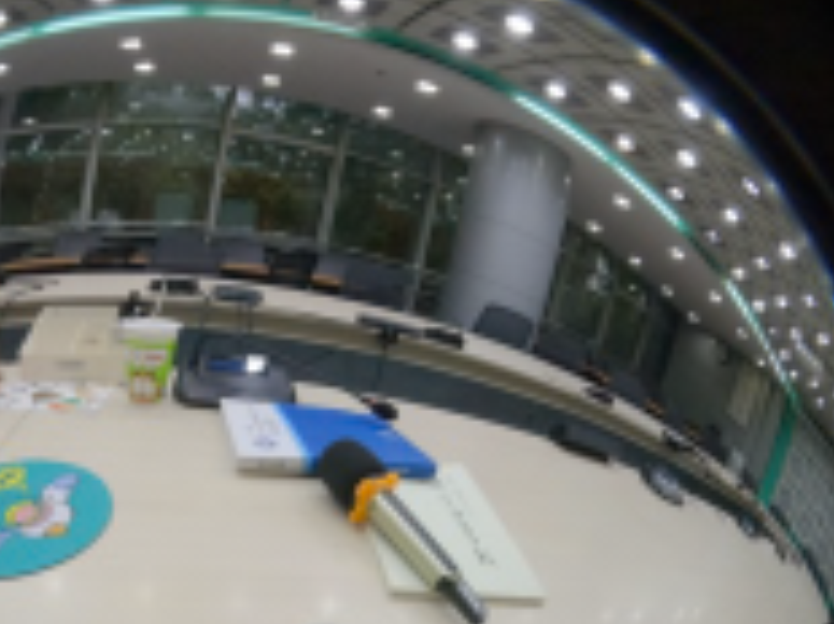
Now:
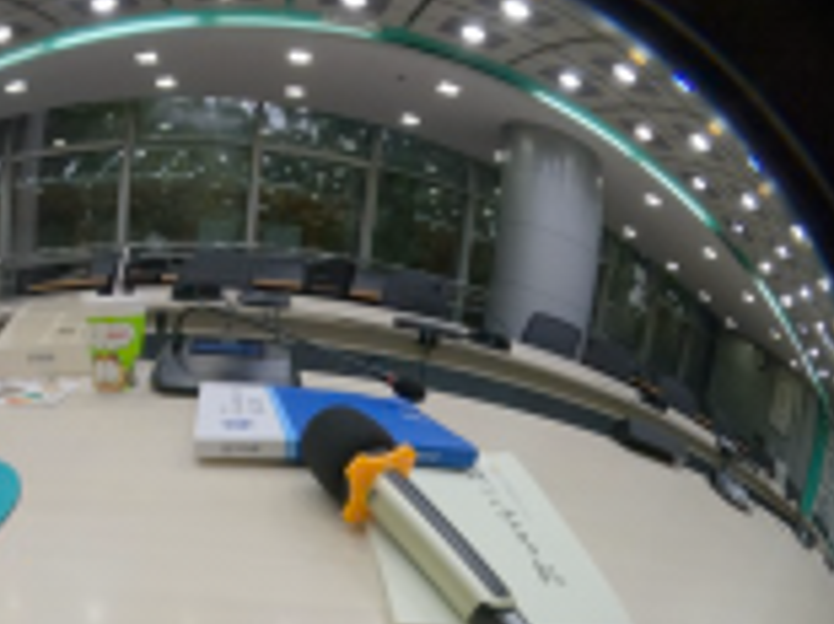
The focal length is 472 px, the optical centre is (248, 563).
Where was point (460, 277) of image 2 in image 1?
[416, 261]
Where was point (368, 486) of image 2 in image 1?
[368, 500]
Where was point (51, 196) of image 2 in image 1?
[12, 171]
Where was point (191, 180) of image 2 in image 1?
[152, 156]
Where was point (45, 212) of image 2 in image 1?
[6, 187]
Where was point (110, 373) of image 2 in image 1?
[146, 389]
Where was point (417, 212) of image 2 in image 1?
[376, 193]
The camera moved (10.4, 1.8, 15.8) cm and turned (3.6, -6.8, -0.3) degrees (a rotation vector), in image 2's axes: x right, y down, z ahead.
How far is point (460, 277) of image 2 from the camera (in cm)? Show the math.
Match in image 1: (416, 261)
Lens distortion: too large to triangulate
Depth by eye ≈ 452.0 cm
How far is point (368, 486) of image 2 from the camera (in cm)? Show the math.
Match in image 1: (368, 500)
Lens distortion: small
With the camera's turn undone = (368, 500) rotated by (-3.6, 6.8, 0.3) degrees = (429, 529)
Shift in x = 429 - 368 = 61 px
Pixels from centre = 429 - 248 = 181 px
Depth = (focal length · move right - pixels from centre · move ahead) / shift = (472 · 10.4 - 181 · 15.8) / 61 = (4908.8 - 2859.8) / 61 = 2049 / 61 = 33.6 cm
